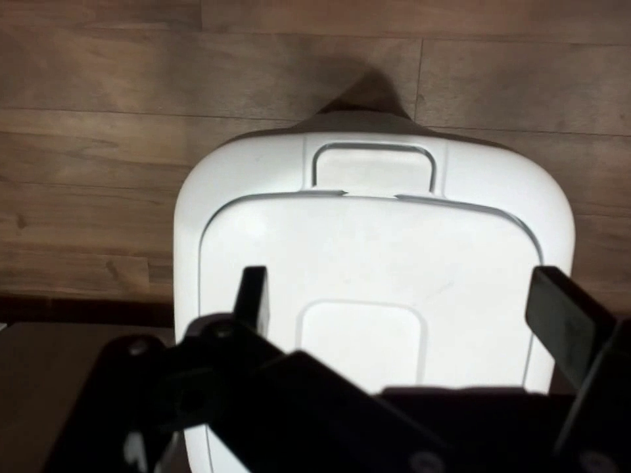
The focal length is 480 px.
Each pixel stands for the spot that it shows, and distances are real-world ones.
The distance of point (590, 286) from point (338, 130) is about 83 cm.
Seen from the camera, point (33, 366) lies at a depth of 80 cm.
The front-to-back separation from point (498, 374) back to point (223, 121) is 55 cm.
From point (223, 121) to point (490, 83) it is 49 cm.
Along the camera's viewing axis, point (338, 130) is 33 cm out.
Point (490, 83) lies at roughly 86 cm from the camera.
